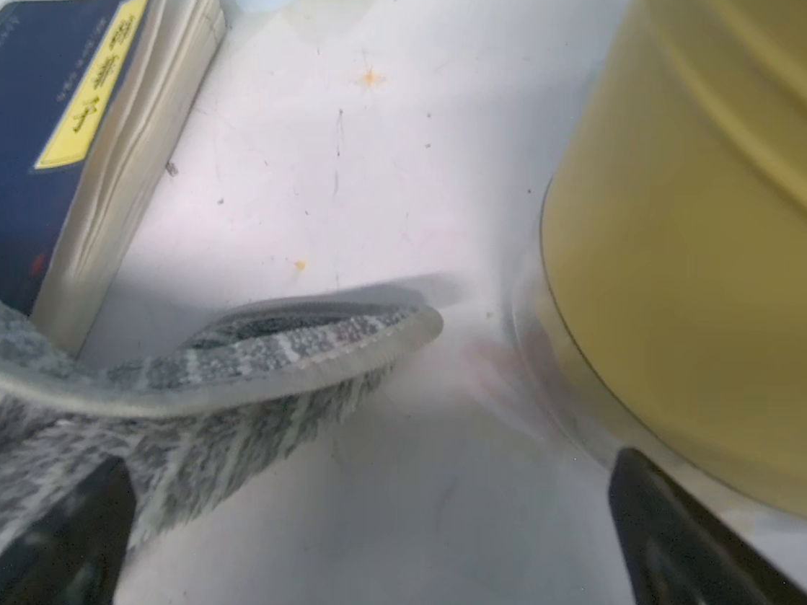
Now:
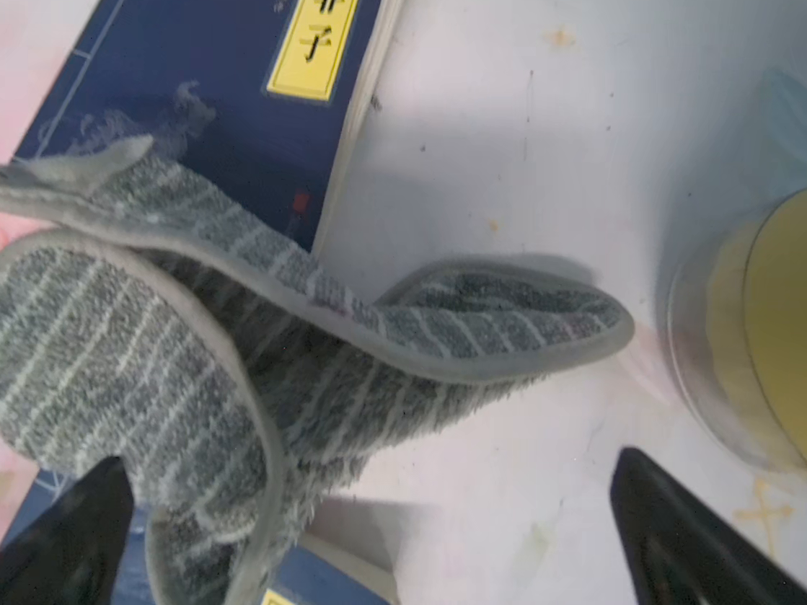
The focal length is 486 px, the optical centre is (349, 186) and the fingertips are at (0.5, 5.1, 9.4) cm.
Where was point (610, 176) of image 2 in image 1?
[434, 190]
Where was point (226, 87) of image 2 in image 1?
out of view
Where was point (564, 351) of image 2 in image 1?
[321, 363]
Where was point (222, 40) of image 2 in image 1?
[1, 136]
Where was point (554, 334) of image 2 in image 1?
[311, 345]
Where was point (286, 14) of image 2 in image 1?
[67, 100]
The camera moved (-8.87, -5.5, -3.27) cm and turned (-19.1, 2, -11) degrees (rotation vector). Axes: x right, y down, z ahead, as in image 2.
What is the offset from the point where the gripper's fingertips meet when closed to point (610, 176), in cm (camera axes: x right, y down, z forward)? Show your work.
In image 1: (434, 190)
Lens distortion: small
Corrected for the turn = (434, 190) rotated by (19.1, -2, 11) degrees = (434, 39)
Disparity in x = 434 - 610 = -176 px
Pixels from centre = 434 - 349 = 85 px
Depth = (focal length * move right - pixels from centre * move ahead) / disparity = (486 * (-8.87) - 85 * (-3.27)) / (-176) = (-4310.82 - (-277.95)) / (-176) = -4032.87 / (-176) = 22.9 cm
Right of the camera = (x - centre x) * depth / focal length = (610 - 349) * 22.9 / 486 = 12.3 cm
Down from the camera = (y - centre y) * depth / focal length = (176 - 186) * 22.9 / 486 = -0.5 cm
From the fingertips = (right, down, depth) - fingertips = (12.3, -0.5, 22.9) - (0.5, 5.1, 9.4) = (11.8, -5.6, 13.5) cm
If I closed now, would that point be between the fingertips? no
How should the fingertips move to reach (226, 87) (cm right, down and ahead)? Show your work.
In image 1: out of view, so can't triangulate
Depth: about 21.0 cm
Right of the camera: about -5.3 cm
Down from the camera: about -4.0 cm
From the fingertips = (right, down, depth) - fingertips = (-5.3, -4.0, 21.0) - (0.5, 5.1, 9.4) = (-5.8, -9.1, 11.6) cm
If I closed now, would that point be between the fingertips? no
